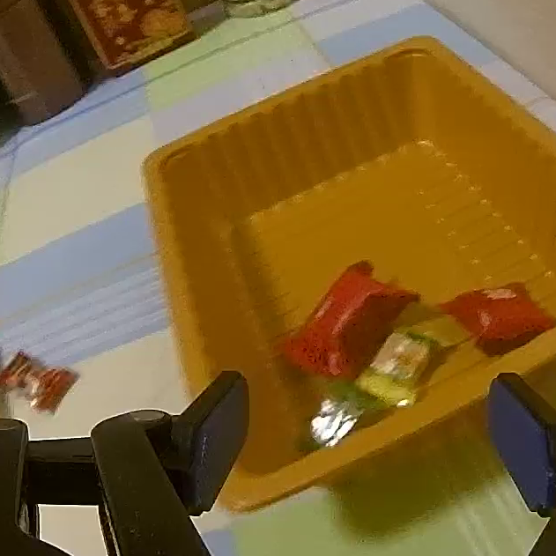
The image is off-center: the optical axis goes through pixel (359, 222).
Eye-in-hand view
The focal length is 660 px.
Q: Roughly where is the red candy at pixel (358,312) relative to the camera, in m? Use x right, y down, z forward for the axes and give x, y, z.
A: -0.004, 0.041, 0.323
